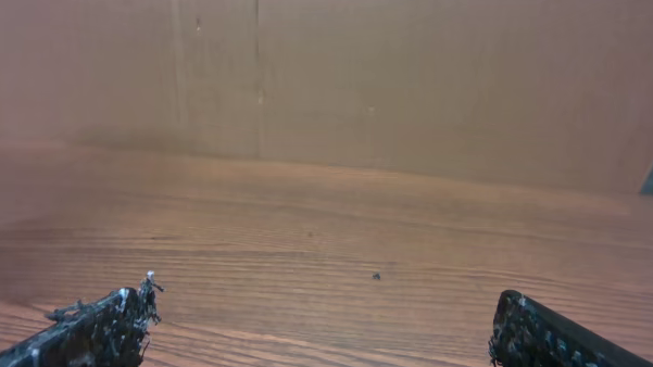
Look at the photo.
nearer the camera, the spot at pixel 265,175 or the spot at pixel 98,345 - the spot at pixel 98,345
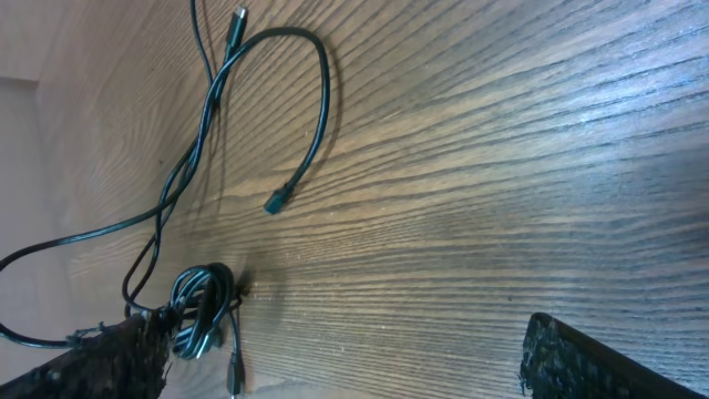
nearer the camera, the spot at pixel 61,302 or the spot at pixel 214,365 - the spot at pixel 214,365
